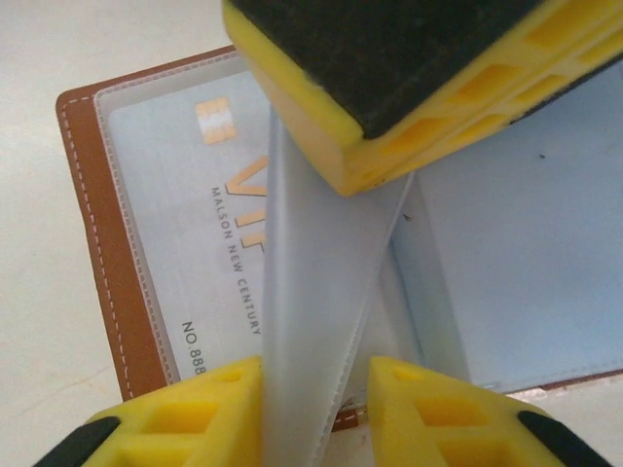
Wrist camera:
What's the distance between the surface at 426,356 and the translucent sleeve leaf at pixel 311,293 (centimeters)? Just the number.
3.6
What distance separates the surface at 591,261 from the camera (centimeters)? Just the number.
9.6
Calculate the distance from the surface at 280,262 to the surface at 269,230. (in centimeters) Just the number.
0.9
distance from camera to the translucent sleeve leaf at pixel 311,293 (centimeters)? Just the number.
9.1
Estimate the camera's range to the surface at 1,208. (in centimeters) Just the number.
11.3
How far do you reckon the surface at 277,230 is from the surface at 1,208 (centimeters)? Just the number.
8.7
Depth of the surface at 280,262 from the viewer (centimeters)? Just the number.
9.1
